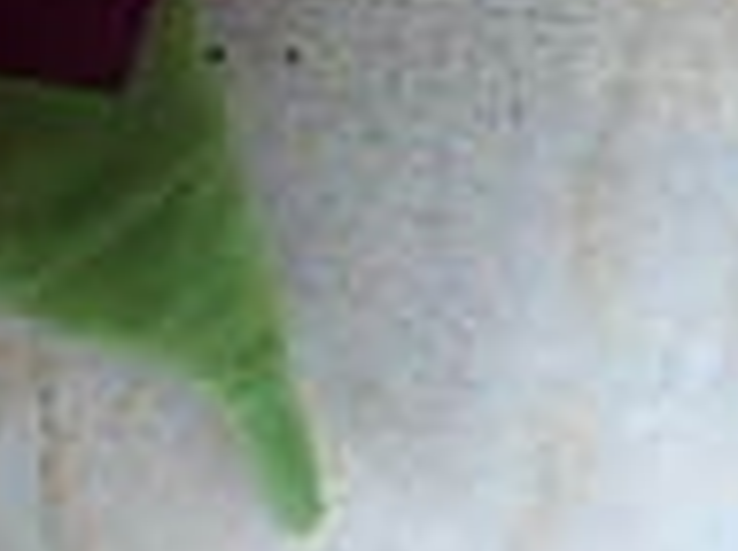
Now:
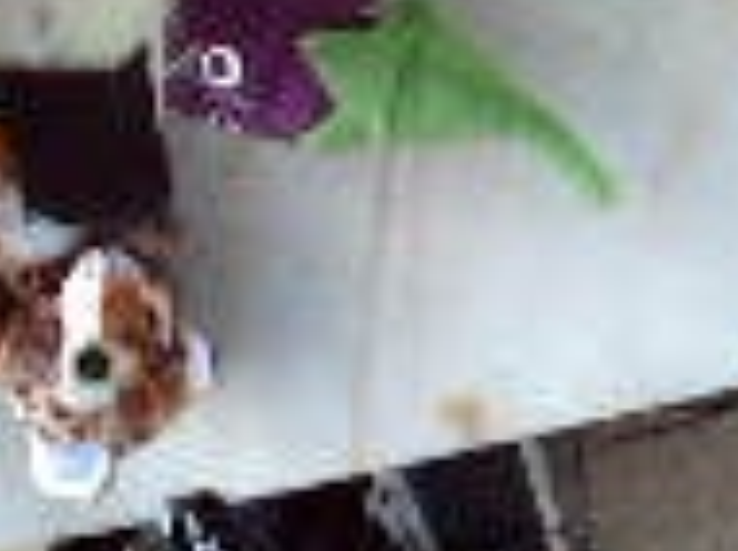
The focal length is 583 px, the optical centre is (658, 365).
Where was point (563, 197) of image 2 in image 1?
out of view
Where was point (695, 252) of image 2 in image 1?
out of view
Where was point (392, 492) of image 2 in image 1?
out of view
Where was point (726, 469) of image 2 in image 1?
out of view
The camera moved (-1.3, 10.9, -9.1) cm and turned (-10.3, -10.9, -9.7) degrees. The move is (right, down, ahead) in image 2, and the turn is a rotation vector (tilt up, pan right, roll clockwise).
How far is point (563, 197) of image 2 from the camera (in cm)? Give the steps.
Same point in image 1: out of view, so can't triangulate
Depth ≈ 26.4 cm
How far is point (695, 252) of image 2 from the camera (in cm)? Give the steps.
Same point in image 1: out of view, so can't triangulate
Depth ≈ 29.7 cm
